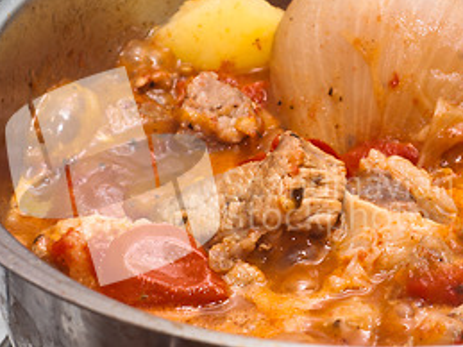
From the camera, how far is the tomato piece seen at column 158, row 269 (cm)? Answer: ~38cm
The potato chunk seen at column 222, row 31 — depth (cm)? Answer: ~45cm
